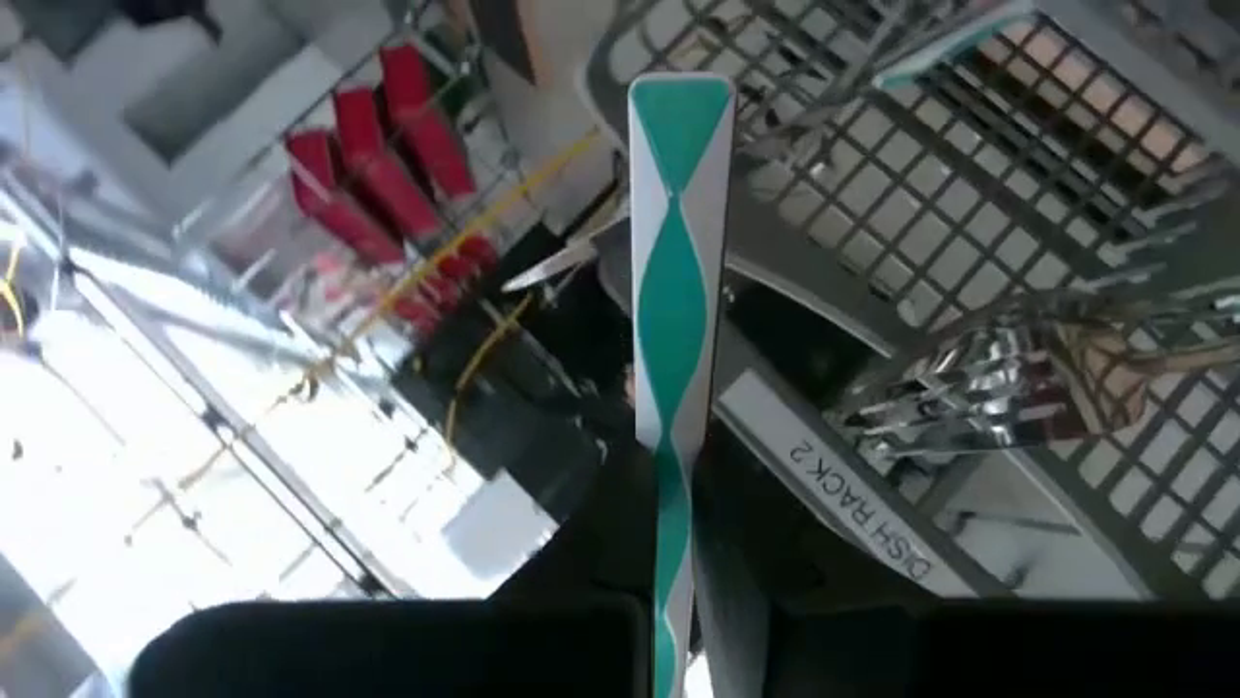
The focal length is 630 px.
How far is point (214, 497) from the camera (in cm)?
334.8
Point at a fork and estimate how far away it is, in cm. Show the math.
Position in the image: (1031, 377)
Endpoints: (1027, 295), (1048, 441)
Size in the image = √((1048 - 1027)² + (441 - 295)²) = 148 px
True size ≈ 3.9 cm
Depth = focal length × true size / size in the image = 630 × 3.9 / 148 = 16.6 cm
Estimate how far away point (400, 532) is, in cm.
336.3
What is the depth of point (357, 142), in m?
3.02
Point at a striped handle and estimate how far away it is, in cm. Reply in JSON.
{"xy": [682, 103], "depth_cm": 8.3}
